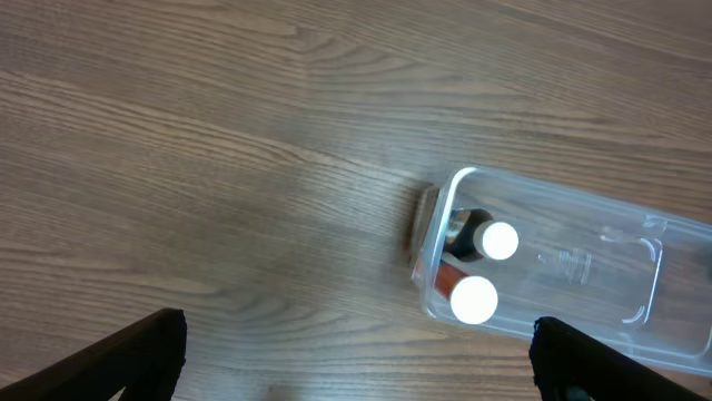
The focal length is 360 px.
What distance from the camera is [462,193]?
40.2 centimetres

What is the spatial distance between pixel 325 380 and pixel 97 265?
26.1cm

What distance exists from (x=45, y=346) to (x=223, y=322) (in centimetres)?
17.2

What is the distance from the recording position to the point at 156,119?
365 millimetres

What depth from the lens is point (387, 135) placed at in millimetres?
392

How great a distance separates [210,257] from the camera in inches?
14.63

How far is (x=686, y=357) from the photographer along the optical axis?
366 mm

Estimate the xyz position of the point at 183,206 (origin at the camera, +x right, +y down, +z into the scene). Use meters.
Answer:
(-0.179, 0.005, 0.369)

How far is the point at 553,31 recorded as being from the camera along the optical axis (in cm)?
41.4

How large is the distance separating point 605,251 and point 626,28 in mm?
265

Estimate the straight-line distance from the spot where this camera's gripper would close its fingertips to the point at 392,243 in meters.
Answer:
0.300

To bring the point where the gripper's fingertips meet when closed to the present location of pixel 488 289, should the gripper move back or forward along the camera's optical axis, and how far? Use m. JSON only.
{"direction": "forward", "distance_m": 0.161}

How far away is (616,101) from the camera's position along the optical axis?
423 mm

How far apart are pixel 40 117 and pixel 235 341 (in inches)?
11.63

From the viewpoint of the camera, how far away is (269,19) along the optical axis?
378mm

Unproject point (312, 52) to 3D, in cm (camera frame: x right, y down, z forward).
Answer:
(-4.9, -15.8, 38.3)

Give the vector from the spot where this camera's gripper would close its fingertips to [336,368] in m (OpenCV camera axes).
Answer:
(-0.022, 0.145, 0.291)

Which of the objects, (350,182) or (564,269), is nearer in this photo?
(350,182)

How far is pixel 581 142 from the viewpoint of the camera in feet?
1.372

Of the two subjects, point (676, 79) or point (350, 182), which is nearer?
point (350, 182)

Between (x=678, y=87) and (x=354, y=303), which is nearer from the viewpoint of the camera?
(x=354, y=303)

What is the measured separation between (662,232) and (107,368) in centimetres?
55.0

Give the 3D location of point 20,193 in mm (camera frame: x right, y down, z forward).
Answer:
(-331, -8, 351)

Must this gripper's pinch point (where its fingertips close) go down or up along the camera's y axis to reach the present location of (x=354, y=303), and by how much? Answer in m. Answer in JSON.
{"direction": "down", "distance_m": 0.076}

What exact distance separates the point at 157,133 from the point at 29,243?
164 mm
